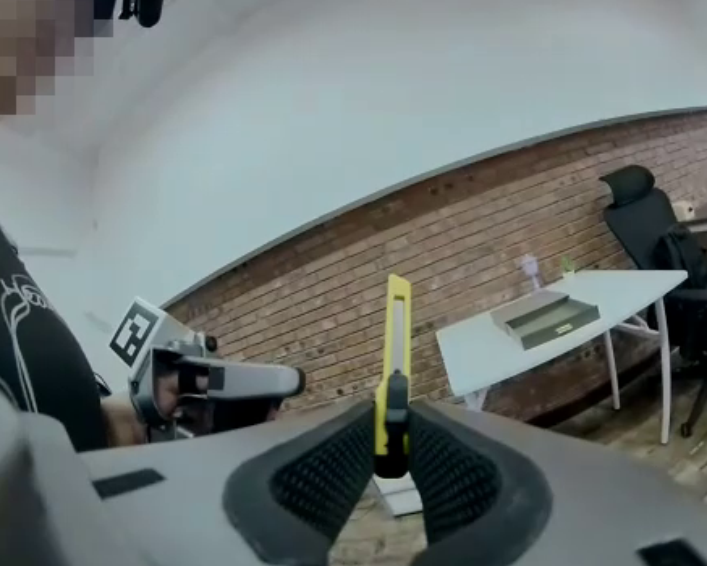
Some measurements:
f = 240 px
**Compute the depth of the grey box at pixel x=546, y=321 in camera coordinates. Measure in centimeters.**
54.0 centimeters

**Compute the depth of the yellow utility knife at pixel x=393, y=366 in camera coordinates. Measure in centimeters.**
11.3 centimeters

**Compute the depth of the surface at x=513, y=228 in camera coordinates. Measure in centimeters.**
95.6 centimeters

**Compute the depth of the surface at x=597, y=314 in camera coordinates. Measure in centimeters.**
43.4 centimeters

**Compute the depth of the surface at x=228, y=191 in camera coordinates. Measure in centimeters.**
116.4 centimeters

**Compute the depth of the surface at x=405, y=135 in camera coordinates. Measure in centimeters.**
94.2 centimeters

